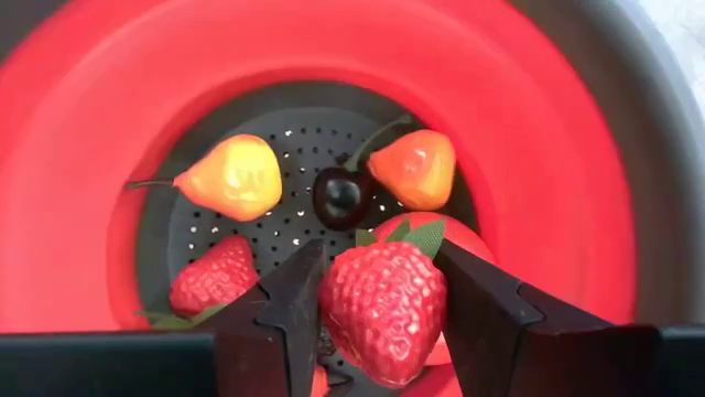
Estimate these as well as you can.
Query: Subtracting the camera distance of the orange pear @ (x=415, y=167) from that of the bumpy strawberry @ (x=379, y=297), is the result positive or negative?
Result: negative
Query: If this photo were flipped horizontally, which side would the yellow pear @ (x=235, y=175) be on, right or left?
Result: right
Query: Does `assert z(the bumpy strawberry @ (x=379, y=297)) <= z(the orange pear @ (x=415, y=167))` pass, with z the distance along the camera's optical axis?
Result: yes
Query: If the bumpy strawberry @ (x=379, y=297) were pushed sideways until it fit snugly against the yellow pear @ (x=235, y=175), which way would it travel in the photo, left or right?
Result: left
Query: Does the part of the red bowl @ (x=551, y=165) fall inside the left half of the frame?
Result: no
